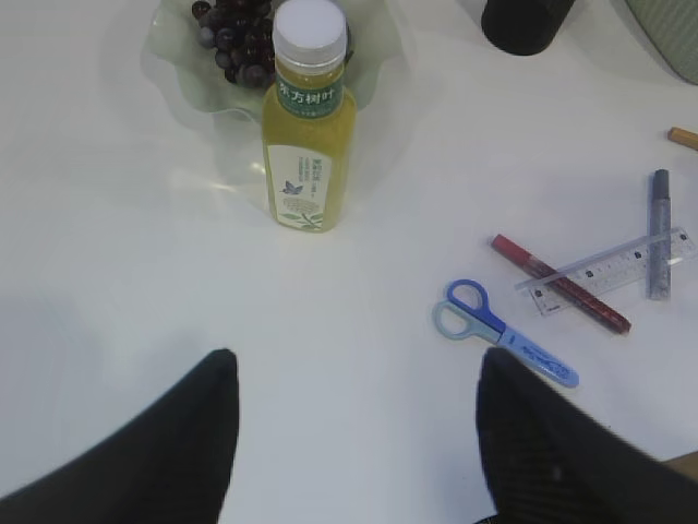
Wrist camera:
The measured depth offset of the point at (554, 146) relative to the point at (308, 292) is 7.9 centimetres.
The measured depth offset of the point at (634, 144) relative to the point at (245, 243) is 7.5 centimetres.
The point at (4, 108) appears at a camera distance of 48.7 centimetres.
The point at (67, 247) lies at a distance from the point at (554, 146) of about 44.5 centimetres.
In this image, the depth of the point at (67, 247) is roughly 44.0 centimetres.
